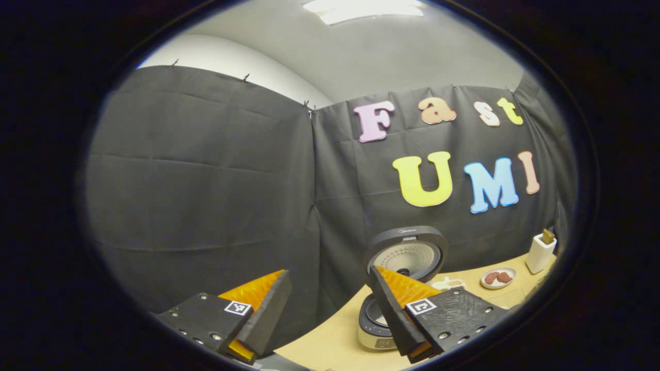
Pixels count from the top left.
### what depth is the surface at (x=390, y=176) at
90.5 cm

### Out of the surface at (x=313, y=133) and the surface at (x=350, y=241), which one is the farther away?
The surface at (x=313, y=133)

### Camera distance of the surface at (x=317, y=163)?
115.6 cm

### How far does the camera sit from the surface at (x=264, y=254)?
69.2 cm

